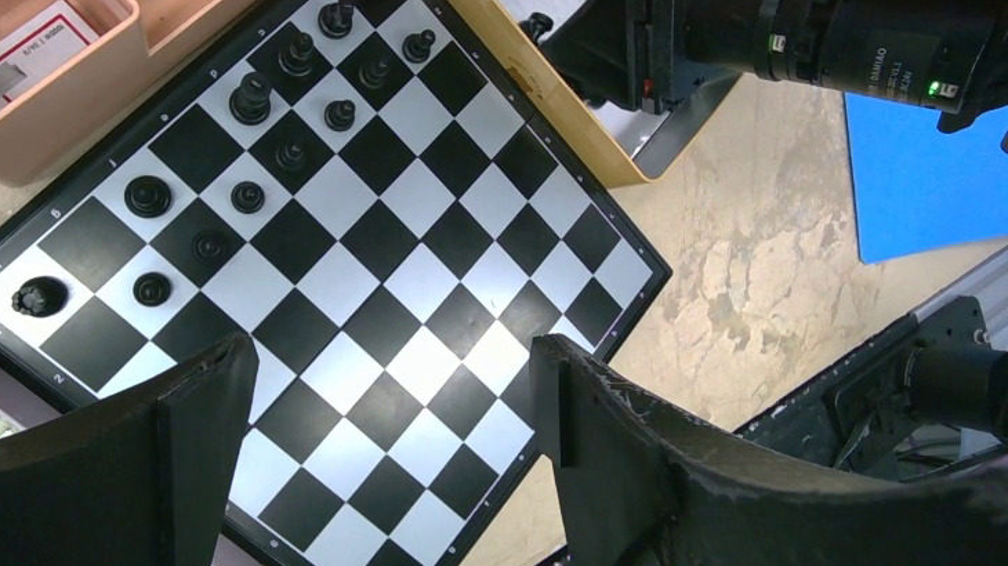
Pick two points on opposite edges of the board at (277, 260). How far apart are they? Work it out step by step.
Actual size ≈ 28.1 cm
Edges: (143, 106), (495, 512)
Size in the image = √((495 - 143)² + (512 - 106)²) = 537 px
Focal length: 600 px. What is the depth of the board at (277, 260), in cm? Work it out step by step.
Depth = focal length × actual size / size in the image = 600 × 28.1 / 537 = 31.4 cm
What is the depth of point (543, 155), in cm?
35.0
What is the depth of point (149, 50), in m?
0.250
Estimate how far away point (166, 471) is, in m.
0.096
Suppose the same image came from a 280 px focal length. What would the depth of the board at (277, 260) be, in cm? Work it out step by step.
Depth = focal length × actual size / size in the image = 280 × 28.1 / 537 = 14.7 cm
